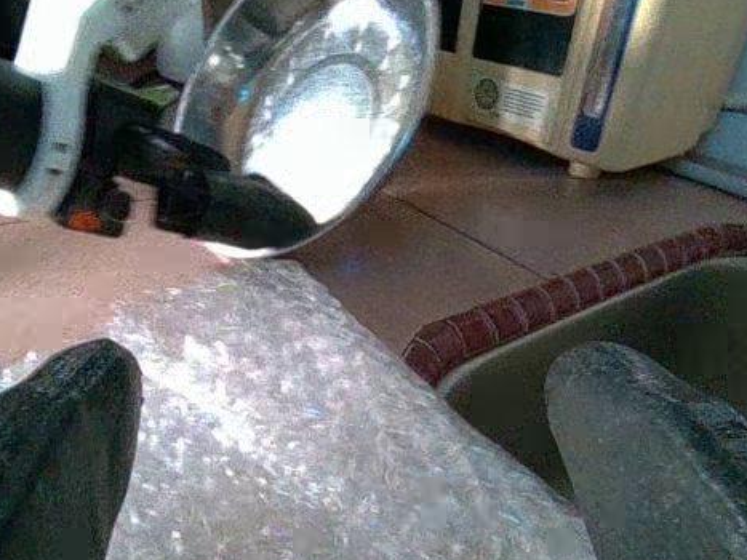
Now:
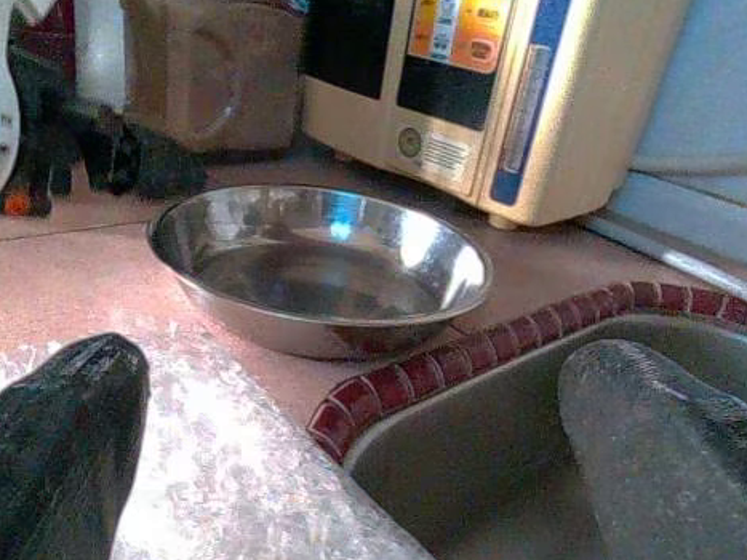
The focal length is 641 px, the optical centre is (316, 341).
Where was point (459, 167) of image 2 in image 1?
[538, 115]
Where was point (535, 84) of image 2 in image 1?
[618, 23]
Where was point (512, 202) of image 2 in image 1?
[594, 148]
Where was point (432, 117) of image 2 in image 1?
[510, 66]
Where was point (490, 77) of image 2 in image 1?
[570, 19]
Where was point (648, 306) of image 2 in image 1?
[741, 248]
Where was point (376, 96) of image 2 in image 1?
[452, 49]
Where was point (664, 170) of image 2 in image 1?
out of view
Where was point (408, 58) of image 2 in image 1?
[484, 7]
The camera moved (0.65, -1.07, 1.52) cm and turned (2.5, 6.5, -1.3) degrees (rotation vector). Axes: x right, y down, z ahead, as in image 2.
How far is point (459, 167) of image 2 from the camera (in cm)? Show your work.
Match in image 1: (538, 115)
Lens distortion: small
Corrected for the turn = (538, 115) rotated by (-2.5, -6.5, 1.3) degrees = (461, 157)
Disparity in y = 157 − 167 = -10 px
Pixels from centre = 157 − 341 = -184 px
Depth = (focal length × move down − pixels from centre × move ahead) / disparity = (641 × (-1.07) − (-184) × 1.52) / (-10) = (-685.87 − (-279.68)) / (-10) = -406.19 / (-10) = 40.6 cm
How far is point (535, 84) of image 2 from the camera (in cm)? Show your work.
Match in image 1: (618, 23)
Lens distortion: small
Corrected for the turn = (618, 23) rotated by (-2.5, -6.5, 1.3) degrees = (535, 76)
Disparity in y = 76 − 84 = -8 px, too small to triangulate
Depth by eye ≈ 35.3 cm
